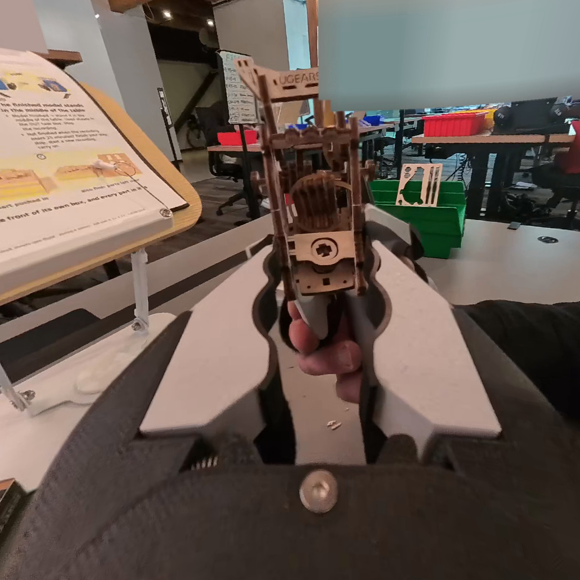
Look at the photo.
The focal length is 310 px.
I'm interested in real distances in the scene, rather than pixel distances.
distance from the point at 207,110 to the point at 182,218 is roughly 125.5 inches
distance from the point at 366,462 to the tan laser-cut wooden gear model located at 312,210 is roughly 8.9 inches
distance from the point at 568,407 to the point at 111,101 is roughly 23.7 inches
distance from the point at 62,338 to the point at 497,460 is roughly 22.2 inches
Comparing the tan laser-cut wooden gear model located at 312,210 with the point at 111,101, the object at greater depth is the point at 111,101.
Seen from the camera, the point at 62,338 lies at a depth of 19.2 inches.
